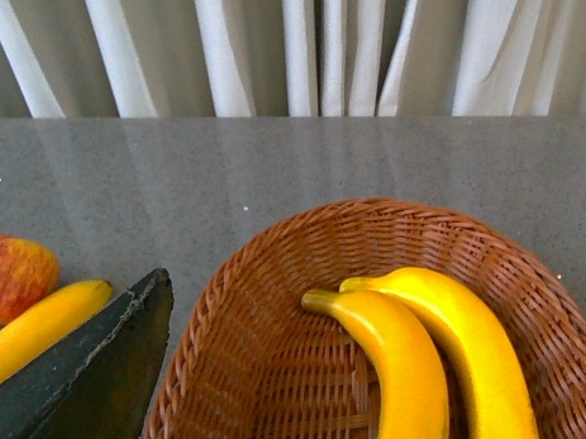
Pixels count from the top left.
Operator: Looking at the image, how far left or right of the fingertips is the apple near <3, 273>? In cm, please.
Robot: 25 left
Operator: Tell me the distance from the viewpoint to the apple near <3, 273>. In cm, please.
Robot: 36
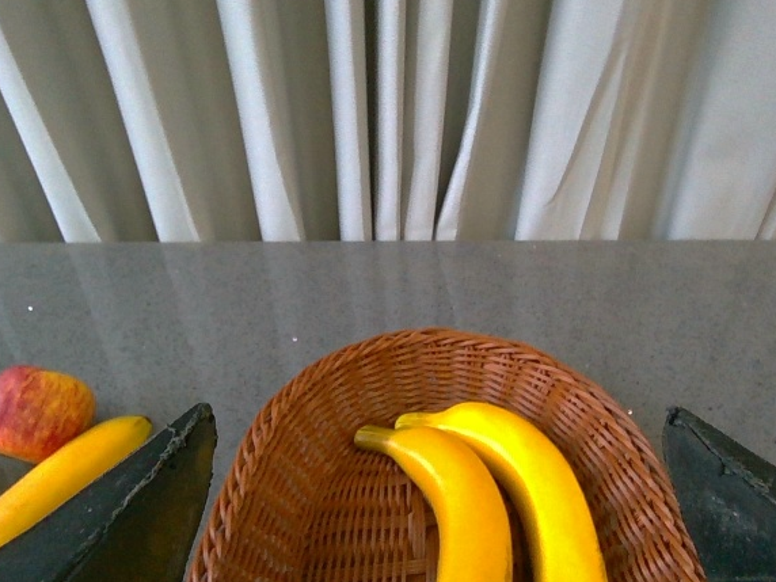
Operator: Looking at the image, how far left or right of the fingertips is the apple near <34, 409>? In cm, please.
Robot: 25 left
Operator: Tell me the distance from the viewpoint to the apple near <34, 409>. In cm, please.
Robot: 36
